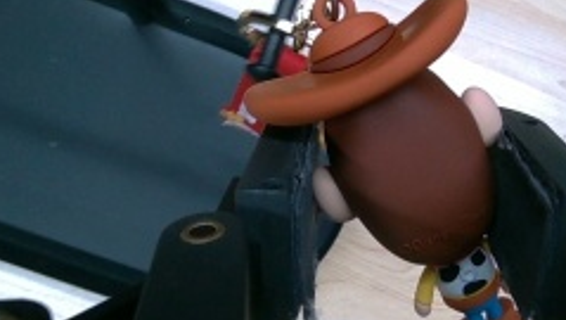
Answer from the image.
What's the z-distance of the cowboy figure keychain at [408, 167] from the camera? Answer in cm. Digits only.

8.6

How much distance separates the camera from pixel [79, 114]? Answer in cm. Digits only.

30.5

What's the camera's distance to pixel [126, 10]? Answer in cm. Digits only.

29.2

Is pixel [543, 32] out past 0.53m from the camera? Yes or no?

No.

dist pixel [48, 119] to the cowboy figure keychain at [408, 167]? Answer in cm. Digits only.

26.7

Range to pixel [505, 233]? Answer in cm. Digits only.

8.6

